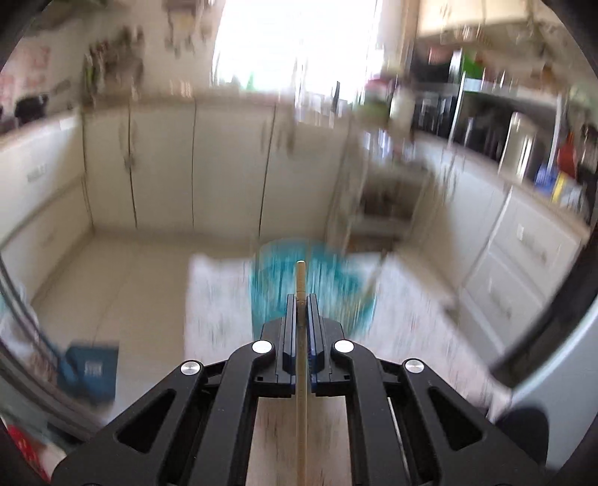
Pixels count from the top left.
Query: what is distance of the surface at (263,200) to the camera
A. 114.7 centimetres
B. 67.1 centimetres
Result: A
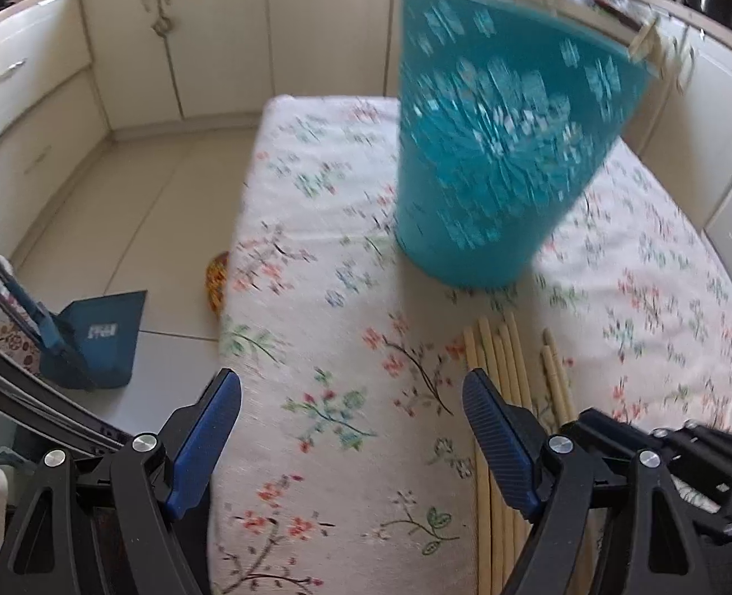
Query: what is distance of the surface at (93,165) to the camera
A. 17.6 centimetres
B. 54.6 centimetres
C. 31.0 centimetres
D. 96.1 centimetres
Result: D
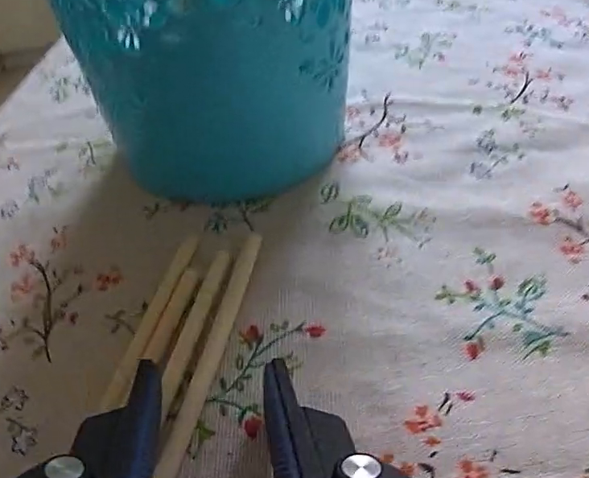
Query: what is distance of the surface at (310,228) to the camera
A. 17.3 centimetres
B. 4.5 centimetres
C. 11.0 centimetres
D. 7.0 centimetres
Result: A
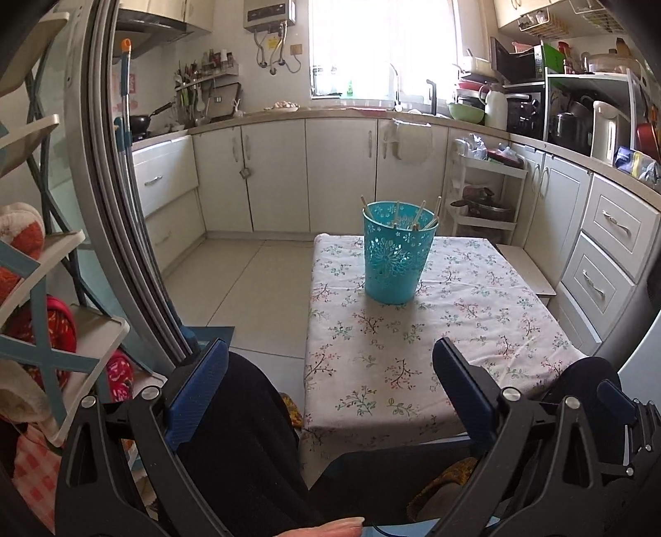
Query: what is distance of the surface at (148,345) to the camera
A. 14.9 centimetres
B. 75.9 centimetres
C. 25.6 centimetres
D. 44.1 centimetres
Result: D
